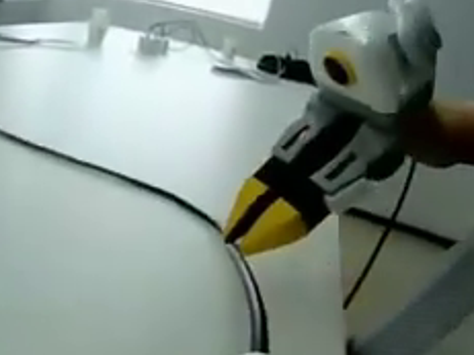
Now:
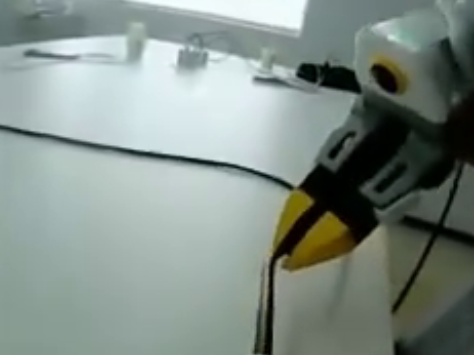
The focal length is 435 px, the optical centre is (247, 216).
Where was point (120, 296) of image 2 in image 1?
[68, 287]
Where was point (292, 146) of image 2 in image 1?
[249, 137]
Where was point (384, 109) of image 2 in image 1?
[337, 103]
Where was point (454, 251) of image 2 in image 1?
[410, 247]
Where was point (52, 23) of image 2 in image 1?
[15, 7]
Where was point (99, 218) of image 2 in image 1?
[50, 206]
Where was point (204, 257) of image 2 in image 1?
[155, 248]
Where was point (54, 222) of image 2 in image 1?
[5, 210]
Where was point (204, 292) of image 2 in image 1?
[154, 284]
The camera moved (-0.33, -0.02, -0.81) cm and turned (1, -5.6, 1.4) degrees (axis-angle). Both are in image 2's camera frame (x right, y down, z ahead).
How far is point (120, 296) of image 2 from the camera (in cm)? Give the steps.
In image 1: (68, 287)
Lens distortion: too large to triangulate
Depth ~ 29.6 cm
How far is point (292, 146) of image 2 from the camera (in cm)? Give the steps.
In image 1: (249, 137)
Lens distortion: small
With the camera's turn undone = (249, 137) rotated by (-1, 5.6, -1.4) degrees = (290, 144)
Parallax in x = 290 - 292 = -2 px, too small to triangulate
Depth ~ 73.2 cm
